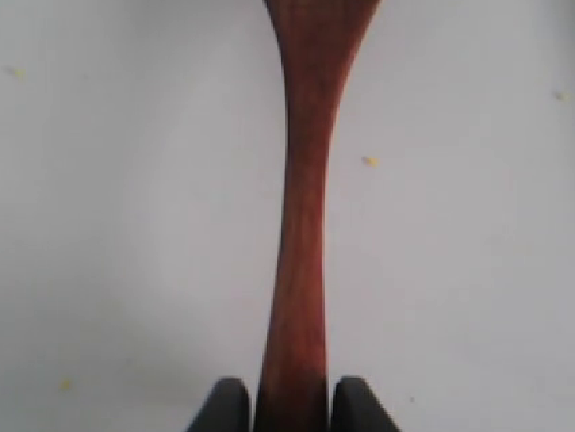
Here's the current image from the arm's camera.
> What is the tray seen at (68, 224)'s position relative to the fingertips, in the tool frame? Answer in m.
left: 0.048 metres, up: 0.026 metres and forward: 0.039 metres
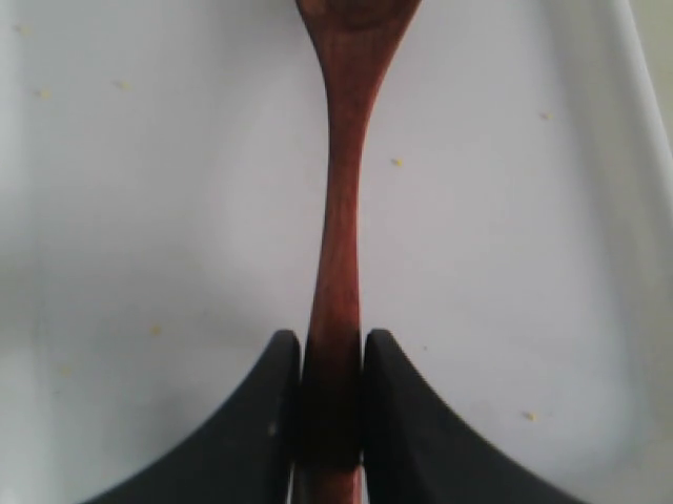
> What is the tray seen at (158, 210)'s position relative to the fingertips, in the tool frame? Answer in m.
left: 0.049 metres, up: 0.026 metres and forward: 0.038 metres
